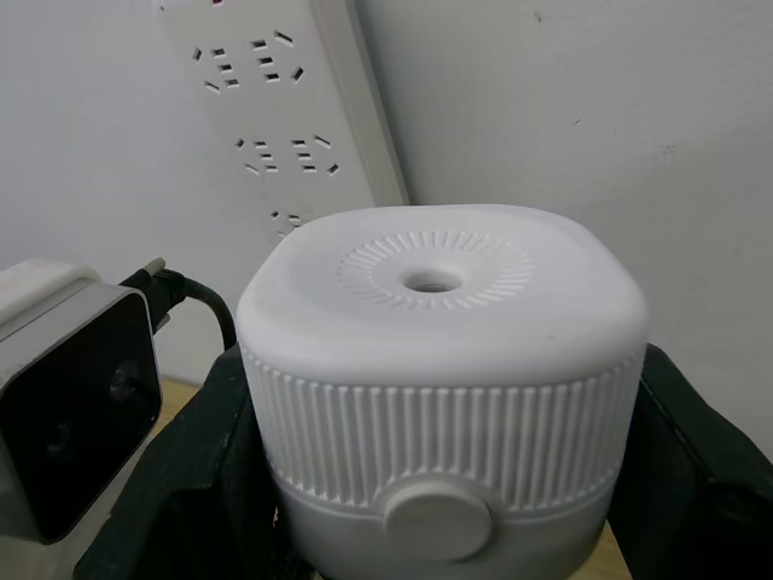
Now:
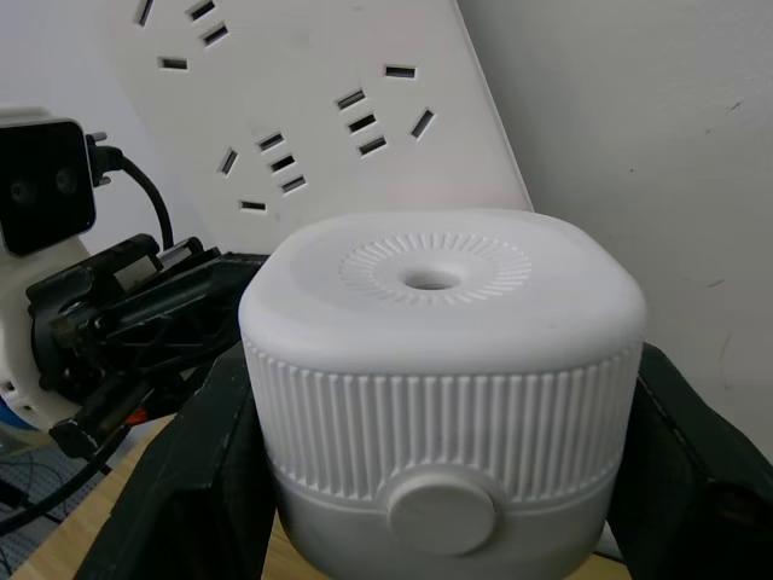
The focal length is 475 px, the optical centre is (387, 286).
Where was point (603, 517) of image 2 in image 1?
on the gripper
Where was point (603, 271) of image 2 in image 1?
on the gripper
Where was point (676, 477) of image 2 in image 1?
on the gripper
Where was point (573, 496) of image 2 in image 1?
on the gripper
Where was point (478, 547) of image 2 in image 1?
on the gripper
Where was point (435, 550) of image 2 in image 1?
on the gripper
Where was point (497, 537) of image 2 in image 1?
on the gripper
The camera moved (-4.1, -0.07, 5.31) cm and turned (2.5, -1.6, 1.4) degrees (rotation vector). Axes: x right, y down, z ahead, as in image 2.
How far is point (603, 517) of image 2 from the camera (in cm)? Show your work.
Match in image 1: it moves with the camera, so can't triangulate
Depth by eye ≈ 6.9 cm
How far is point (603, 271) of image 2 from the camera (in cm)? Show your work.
Match in image 1: it moves with the camera, so can't triangulate
Depth by eye ≈ 6.8 cm
